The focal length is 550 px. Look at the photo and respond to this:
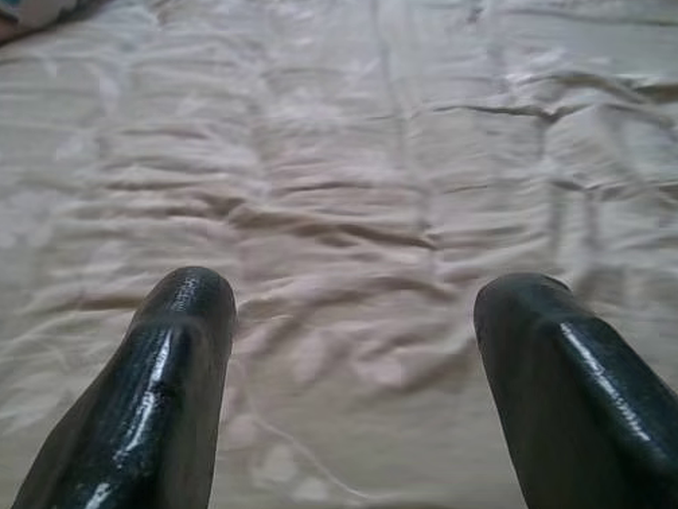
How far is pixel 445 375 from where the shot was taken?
32.4 cm

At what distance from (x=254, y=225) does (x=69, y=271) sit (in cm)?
13.5

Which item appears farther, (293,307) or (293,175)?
(293,175)

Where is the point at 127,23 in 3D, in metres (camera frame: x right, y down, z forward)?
(-0.262, -0.284, 0.658)

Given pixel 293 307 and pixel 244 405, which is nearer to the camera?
pixel 244 405

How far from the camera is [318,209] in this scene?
43.2 centimetres

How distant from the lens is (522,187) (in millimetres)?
472

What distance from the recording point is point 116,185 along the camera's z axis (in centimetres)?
43.3

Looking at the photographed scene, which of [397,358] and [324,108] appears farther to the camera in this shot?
[324,108]

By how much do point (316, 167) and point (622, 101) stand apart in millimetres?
364

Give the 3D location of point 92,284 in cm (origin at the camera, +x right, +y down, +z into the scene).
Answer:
(-16.6, 2.0, 35.4)

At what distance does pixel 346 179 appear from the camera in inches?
18.26

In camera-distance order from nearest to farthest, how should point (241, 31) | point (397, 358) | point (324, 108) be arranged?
point (397, 358), point (324, 108), point (241, 31)

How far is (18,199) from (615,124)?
1.840 ft

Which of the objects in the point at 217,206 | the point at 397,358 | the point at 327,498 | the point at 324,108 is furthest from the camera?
the point at 324,108

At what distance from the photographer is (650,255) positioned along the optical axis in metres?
0.419

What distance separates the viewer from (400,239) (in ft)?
1.355

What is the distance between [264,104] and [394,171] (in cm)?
16.3

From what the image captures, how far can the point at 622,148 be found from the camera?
53.0cm

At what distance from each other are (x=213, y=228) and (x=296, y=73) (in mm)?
269

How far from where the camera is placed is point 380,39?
67.5 centimetres

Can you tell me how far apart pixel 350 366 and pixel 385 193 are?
0.180 metres

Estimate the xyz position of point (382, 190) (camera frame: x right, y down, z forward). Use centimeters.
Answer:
(3.6, -5.3, 45.6)
